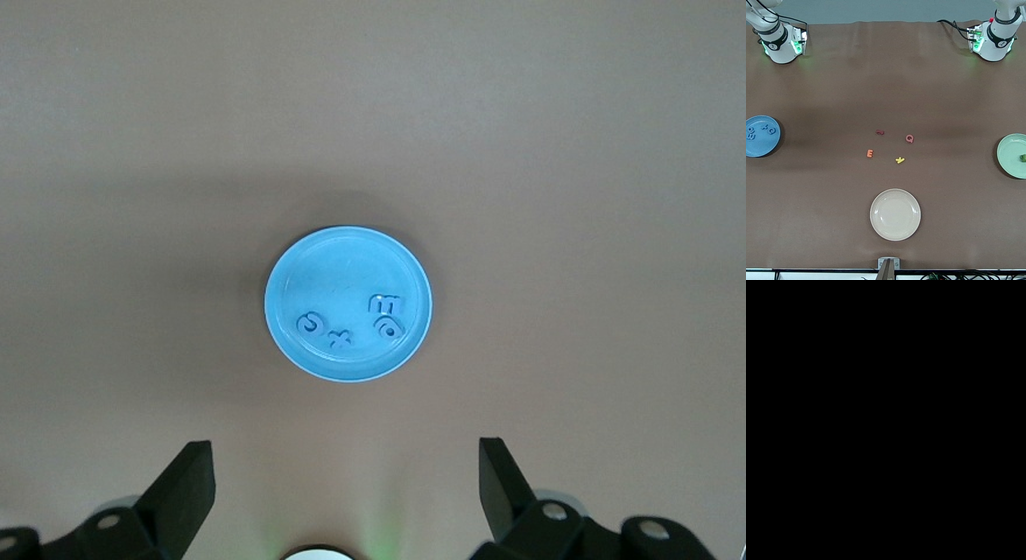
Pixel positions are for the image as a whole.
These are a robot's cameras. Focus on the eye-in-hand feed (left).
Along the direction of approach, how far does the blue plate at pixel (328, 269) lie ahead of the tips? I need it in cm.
Roughly 38.2 cm.

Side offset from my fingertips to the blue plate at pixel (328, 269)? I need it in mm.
42 mm left to line up with the blue plate at pixel (328, 269).

